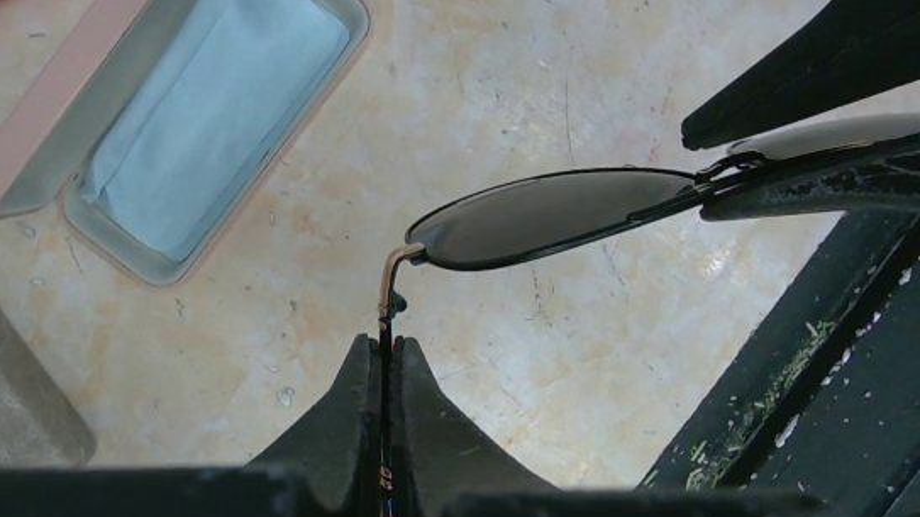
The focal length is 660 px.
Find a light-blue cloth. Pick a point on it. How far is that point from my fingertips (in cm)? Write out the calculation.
Where the fingertips would meet: at (390, 355), depth: about 14.9 cm
Light-blue cloth: at (254, 48), depth: about 30.0 cm
Forward = object depth - fingertip depth = 30.0 - 14.9 = 15.1 cm
Right of the fingertips: about -6.1 cm
Down from the fingertips: about -12.0 cm
Distance = sqrt(forward^2 + right^2 + down^2) = sqrt(15.1^2 + (-6.1)^2 + (-12.0)^2) = 20.2 cm
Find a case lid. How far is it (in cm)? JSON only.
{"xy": [75, 100], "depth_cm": 23.1}
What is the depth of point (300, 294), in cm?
31.6
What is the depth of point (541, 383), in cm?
32.0
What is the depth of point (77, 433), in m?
0.303
